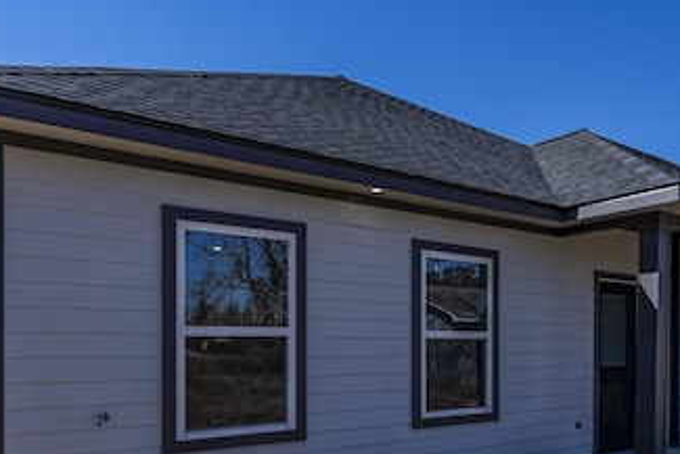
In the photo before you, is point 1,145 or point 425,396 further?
point 425,396

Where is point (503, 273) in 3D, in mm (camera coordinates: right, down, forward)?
(1623, 456, 5931)

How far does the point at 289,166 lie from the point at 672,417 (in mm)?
5980

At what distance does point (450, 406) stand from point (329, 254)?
188 cm

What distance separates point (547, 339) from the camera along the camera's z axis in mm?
6144

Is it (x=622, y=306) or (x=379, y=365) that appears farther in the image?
(x=622, y=306)

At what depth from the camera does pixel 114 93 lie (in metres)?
4.65

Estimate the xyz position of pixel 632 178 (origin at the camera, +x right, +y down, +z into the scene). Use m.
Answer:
(2.89, -0.48, 5.79)

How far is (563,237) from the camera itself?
6.40 m

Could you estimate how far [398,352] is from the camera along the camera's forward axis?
17.3 feet

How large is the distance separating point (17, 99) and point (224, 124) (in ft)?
4.23

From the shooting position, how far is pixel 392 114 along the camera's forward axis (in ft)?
25.1

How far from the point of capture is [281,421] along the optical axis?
15.4ft

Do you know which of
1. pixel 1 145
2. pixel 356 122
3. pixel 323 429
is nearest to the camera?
pixel 1 145

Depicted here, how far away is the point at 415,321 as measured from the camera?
17.7 feet

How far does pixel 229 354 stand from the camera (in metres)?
4.53

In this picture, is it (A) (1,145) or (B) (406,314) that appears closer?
(A) (1,145)

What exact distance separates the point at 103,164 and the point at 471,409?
3693 mm

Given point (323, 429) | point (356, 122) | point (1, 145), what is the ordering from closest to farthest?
1. point (1, 145)
2. point (323, 429)
3. point (356, 122)

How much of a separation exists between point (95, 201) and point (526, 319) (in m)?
3.99

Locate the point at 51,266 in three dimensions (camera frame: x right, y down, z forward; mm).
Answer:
(-1712, 265, 4087)

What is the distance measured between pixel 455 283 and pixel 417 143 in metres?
1.62

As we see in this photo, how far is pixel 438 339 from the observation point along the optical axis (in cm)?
552
